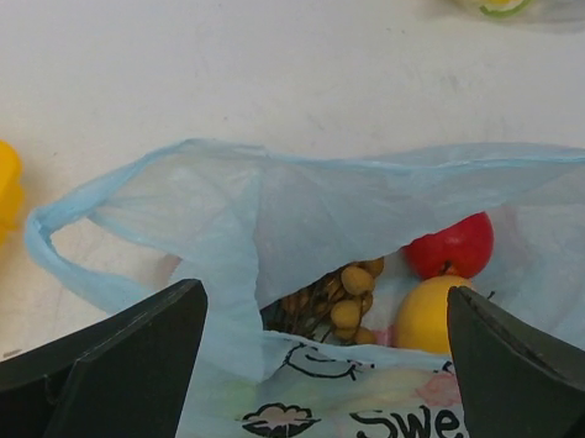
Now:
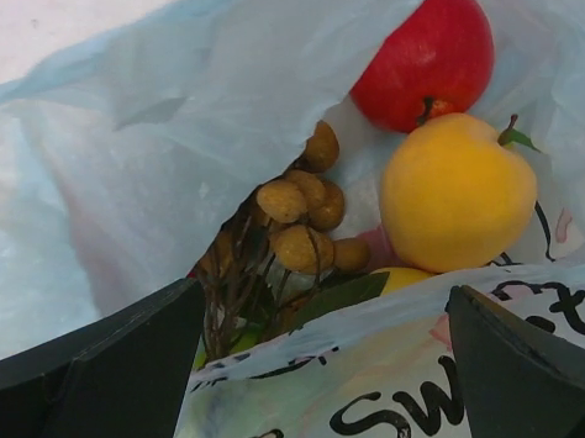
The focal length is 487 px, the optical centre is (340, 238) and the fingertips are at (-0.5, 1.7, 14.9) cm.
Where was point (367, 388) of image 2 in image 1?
[373, 406]
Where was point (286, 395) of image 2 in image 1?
[324, 390]
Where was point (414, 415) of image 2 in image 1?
[401, 427]
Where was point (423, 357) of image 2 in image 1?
[409, 402]
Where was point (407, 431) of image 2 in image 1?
[395, 434]
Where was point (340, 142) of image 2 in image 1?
[384, 267]
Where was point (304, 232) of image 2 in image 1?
[358, 305]
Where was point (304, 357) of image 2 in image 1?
[355, 361]
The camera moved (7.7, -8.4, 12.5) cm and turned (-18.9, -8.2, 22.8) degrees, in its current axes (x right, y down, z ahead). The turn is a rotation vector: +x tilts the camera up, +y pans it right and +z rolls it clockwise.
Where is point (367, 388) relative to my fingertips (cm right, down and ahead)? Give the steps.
Match in image 1: (373, 406)
Lens distortion: small
With the camera's turn undone = (373, 406) rotated by (18.9, 8.2, -22.8) degrees = (470, 206)
Disparity in y = 206 - 388 = -182 px
Pixels from centre = 206 - 238 = -32 px
Depth = (focal length · move down - pixels from centre · move ahead) / disparity = (487 · (-8.4) - (-32) · 12.5) / (-182) = (-4090.8 - (-400)) / (-182) = -3690.8 / (-182) = 20.3 cm
Right of the camera = (x - centre x) · depth / focal length = (367 - 340) · 20.3 / 487 = 1.1 cm
Down from the camera = (y - centre y) · depth / focal length = (388 - 238) · 20.3 / 487 = 6.3 cm
Offset = (right, down, depth) - fingertips = (1.1, 6.3, 20.3) - (-0.5, 1.7, 14.9) = (1.6, 4.6, 5.4) cm
Between the fingers? no
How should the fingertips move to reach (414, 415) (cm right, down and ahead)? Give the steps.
Match in image 1: (401, 427)
Lens distortion: small
With the camera's turn undone = (401, 427) rotated by (18.9, 8.2, -22.8) degrees = (503, 215)
Disparity in y = 215 - 415 = -200 px
Pixels from centre = 215 - 238 = -23 px
Depth = (focal length · move down - pixels from centre · move ahead) / disparity = (487 · (-8.4) - (-23) · 12.5) / (-200) = (-4090.8 - (-287.5)) / (-200) = -3803.3 / (-200) = 19.0 cm
Right of the camera = (x - centre x) · depth / focal length = (414 - 340) · 19.0 / 487 = 2.9 cm
Down from the camera = (y - centre y) · depth / focal length = (415 - 238) · 19.0 / 487 = 6.9 cm
Offset = (right, down, depth) - fingertips = (2.9, 6.9, 19.0) - (-0.5, 1.7, 14.9) = (3.4, 5.2, 4.1) cm
Between the fingers? no
